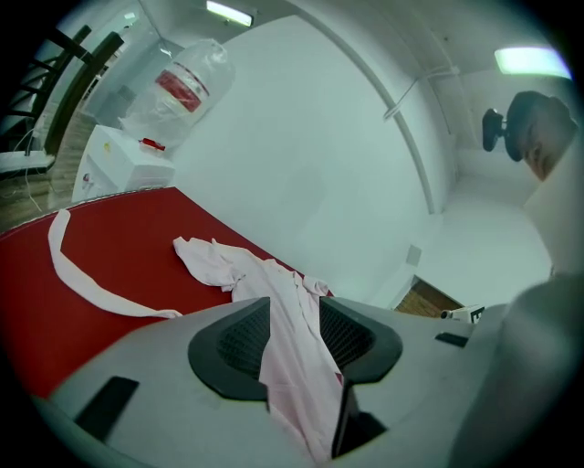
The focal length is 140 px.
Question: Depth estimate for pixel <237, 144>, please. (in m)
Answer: 0.549 m

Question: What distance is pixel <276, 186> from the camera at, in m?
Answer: 0.669 m

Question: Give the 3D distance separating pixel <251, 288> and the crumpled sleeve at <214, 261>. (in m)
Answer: 0.121 m

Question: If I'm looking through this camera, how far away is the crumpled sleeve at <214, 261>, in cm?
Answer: 31.5 cm

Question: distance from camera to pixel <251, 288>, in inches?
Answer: 14.0 in

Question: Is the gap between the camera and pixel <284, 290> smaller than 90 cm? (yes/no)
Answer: Yes

